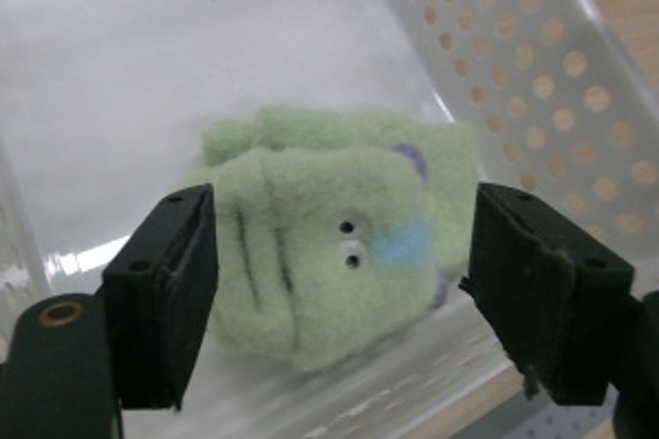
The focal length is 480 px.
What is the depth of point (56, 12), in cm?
20.6
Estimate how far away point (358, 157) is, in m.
0.151
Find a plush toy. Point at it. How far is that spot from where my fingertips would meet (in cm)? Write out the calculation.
Where the fingertips would meet: pixel (349, 215), depth ≈ 11.4 cm
Plush toy: pixel (344, 188), depth ≈ 14.8 cm
Ahead = object depth − fingertip depth = 14.8 − 11.4 = 3.4 cm
Right of the fingertips ≈ 0.2 cm
Down from the fingertips ≈ -0.6 cm
Distance = √(ahead² + right² + down²) = √(3.4² + 0.2² + (-0.6)²) = 3.5 cm
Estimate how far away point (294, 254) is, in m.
0.147
